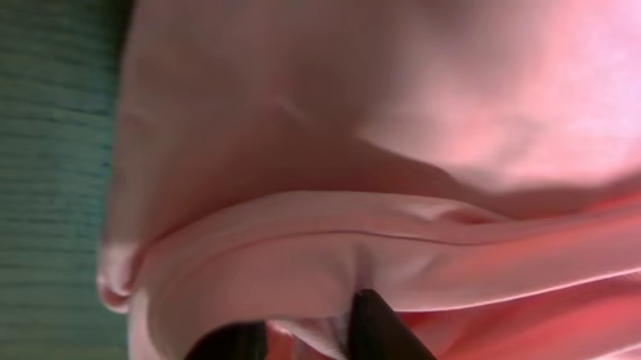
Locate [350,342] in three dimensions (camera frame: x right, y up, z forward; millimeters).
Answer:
(6, -35, 94)

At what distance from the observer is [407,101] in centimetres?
11.0

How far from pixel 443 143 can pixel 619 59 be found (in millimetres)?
53

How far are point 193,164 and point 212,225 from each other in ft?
0.05

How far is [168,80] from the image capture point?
3.73 inches

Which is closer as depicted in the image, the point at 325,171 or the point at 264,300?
the point at 264,300

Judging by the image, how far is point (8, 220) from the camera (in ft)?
0.35

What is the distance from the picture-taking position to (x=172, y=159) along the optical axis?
0.10m

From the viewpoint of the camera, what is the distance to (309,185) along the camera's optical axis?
115mm

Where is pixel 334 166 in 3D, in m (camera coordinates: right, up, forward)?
(0.004, 0.004, 0.114)

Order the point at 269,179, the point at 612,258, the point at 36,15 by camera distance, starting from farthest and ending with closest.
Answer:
the point at 612,258, the point at 269,179, the point at 36,15

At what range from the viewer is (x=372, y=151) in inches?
4.51

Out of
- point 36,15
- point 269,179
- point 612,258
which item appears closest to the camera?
point 36,15

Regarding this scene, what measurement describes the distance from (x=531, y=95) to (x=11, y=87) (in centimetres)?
12.9

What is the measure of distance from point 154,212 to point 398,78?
69 millimetres

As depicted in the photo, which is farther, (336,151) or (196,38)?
(336,151)

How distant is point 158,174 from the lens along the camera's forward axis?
0.10 m

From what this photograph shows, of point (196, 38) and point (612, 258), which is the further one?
point (612, 258)

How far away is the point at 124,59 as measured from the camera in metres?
0.09

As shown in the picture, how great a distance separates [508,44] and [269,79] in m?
0.06

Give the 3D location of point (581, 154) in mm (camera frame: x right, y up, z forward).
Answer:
(79, 8, 131)

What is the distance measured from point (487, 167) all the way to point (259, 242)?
70 mm

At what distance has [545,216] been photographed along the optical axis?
5.58 inches
